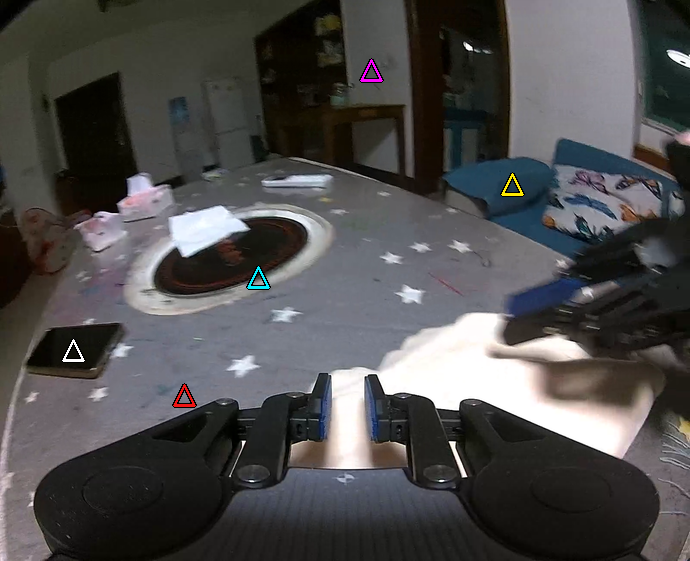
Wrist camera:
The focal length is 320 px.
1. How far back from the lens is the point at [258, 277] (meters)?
0.364 m
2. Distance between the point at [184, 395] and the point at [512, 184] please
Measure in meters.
1.364 m
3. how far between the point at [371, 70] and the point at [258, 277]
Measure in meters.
2.767 m
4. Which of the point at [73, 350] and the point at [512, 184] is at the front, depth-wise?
The point at [73, 350]
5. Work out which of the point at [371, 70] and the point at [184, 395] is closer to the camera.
The point at [184, 395]
